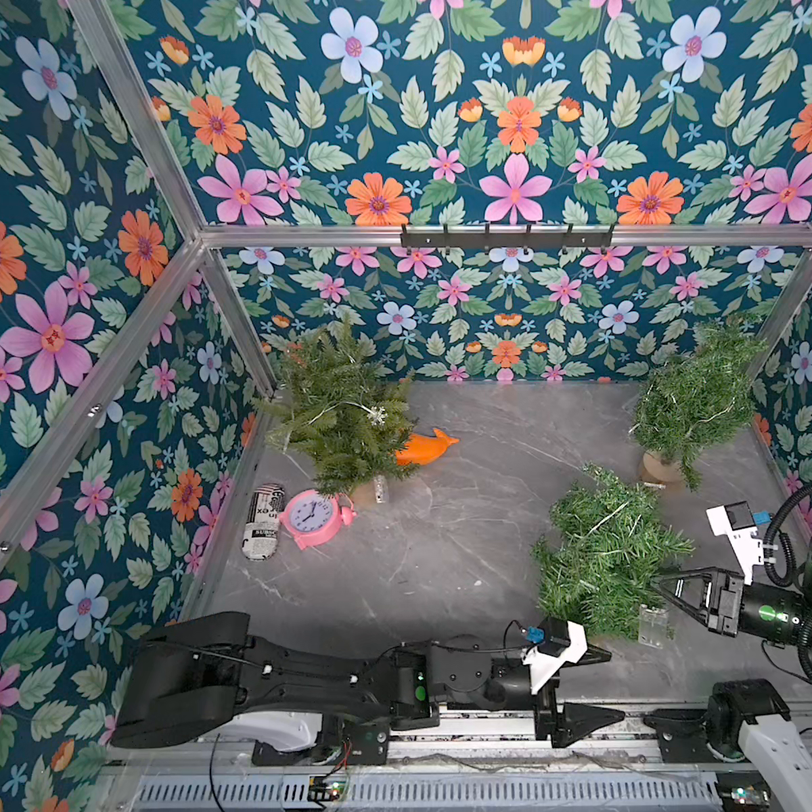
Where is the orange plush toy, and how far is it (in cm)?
(420, 448), 106.0 cm
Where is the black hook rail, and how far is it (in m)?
(408, 239), 0.934 m
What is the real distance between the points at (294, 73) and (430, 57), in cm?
21.0
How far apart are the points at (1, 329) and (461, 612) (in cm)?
75.5
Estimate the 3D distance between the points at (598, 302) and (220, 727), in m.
0.99
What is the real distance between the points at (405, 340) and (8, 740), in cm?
90.7
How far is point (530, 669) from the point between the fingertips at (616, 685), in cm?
11.1
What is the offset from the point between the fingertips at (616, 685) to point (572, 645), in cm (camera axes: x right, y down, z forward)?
-6.6, -7.8, -7.0
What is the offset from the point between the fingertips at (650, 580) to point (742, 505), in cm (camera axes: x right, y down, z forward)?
9.3, -9.8, -3.7
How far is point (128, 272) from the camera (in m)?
0.80
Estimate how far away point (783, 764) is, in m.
0.59
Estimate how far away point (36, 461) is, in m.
0.61
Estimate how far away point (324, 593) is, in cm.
90.7
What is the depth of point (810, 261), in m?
0.98
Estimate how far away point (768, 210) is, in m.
0.93
